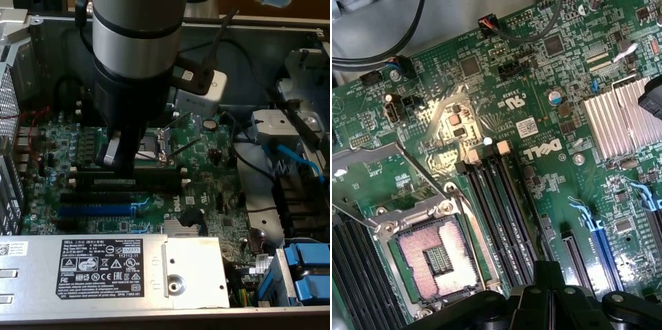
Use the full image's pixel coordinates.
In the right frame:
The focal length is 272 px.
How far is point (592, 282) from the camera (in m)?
0.196
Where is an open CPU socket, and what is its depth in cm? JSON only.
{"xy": [436, 258], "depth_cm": 20.1}
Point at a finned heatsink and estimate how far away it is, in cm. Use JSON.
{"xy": [616, 120], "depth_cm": 17.5}
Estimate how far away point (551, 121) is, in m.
0.187
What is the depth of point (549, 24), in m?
0.150
